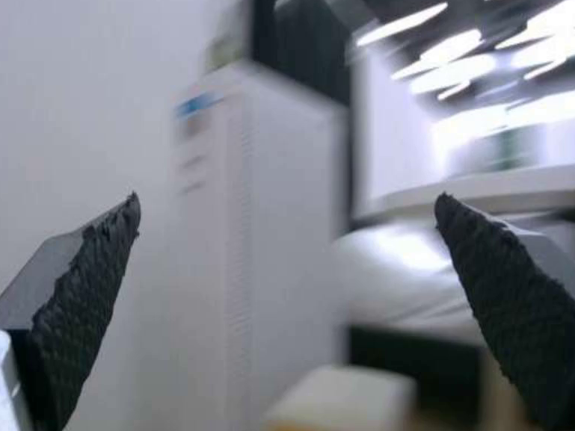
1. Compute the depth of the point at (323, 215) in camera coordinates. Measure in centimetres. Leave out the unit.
106.2
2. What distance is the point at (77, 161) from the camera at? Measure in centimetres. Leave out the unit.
108.1
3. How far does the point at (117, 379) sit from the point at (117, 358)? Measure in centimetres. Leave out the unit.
5.7
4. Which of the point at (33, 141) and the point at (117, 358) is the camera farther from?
point at (117, 358)
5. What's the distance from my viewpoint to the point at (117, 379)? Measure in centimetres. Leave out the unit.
120.4
